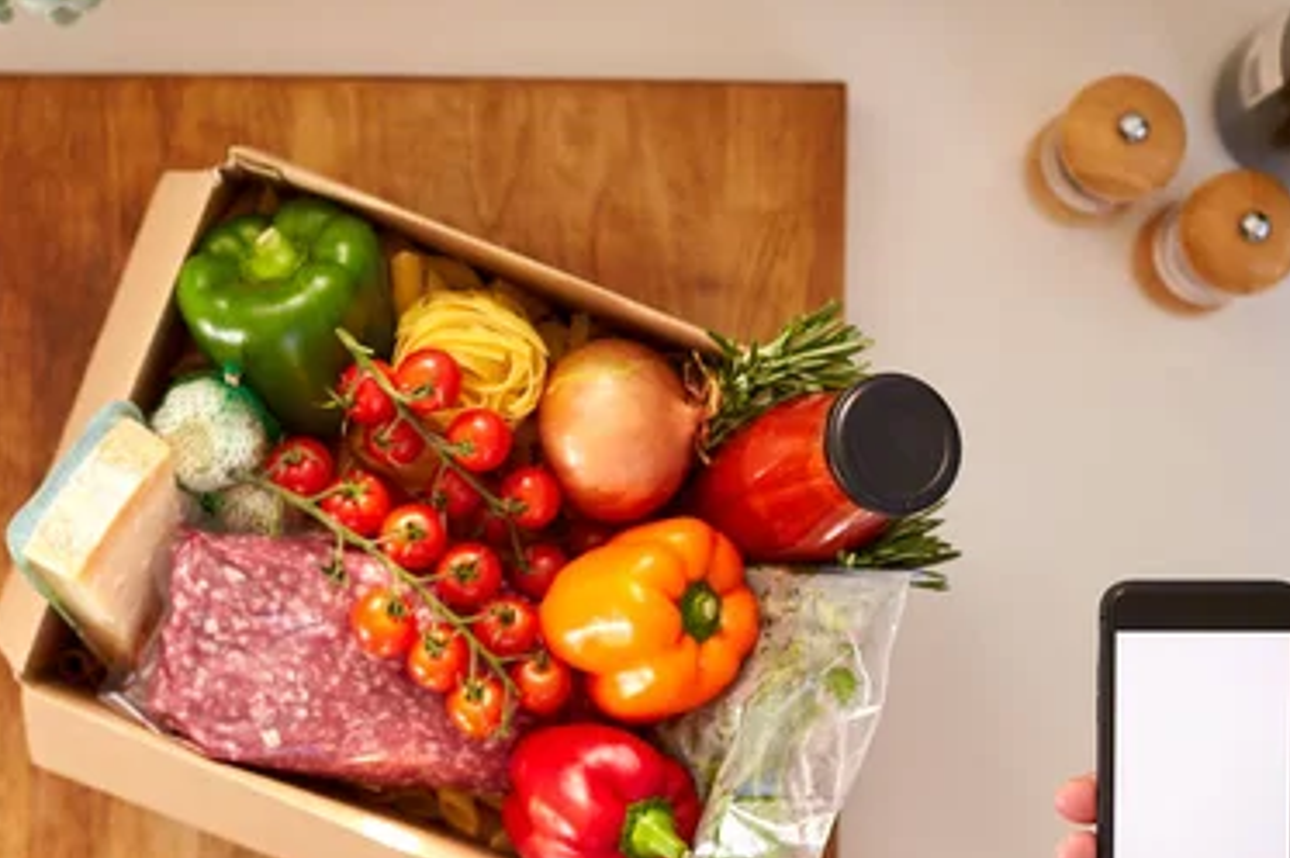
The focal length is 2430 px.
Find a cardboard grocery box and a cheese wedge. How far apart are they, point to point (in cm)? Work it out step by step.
Cardboard grocery box: pixel (257, 793), depth ≈ 107.0 cm
Cheese wedge: pixel (105, 534), depth ≈ 103.1 cm
Difference in the image plane ≈ 13.0 cm
Depth difference = 107.0 - 103.1 = 3.9 cm
Straight-line distance = √(difference in the image plane² + depth difference²) = √(13.0² + 3.9²) = 13.6 cm
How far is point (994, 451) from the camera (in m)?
1.230
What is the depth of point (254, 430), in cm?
108.5
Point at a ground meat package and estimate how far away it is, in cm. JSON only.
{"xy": [292, 672], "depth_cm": 108.1}
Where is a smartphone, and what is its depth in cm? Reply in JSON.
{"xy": [1201, 787], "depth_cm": 100.5}
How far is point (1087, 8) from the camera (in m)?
1.223
